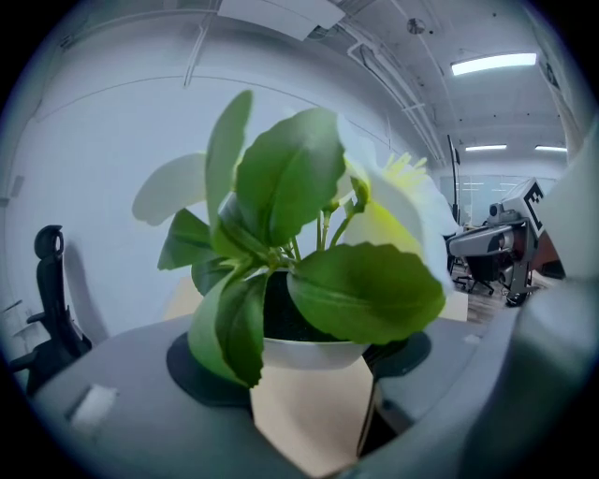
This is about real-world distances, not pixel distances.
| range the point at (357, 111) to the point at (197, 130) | 1732 mm |
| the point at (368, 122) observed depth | 1433 mm |
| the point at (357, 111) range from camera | 1312 mm |
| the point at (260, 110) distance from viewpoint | 786 mm |
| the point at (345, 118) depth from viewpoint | 1222 mm |
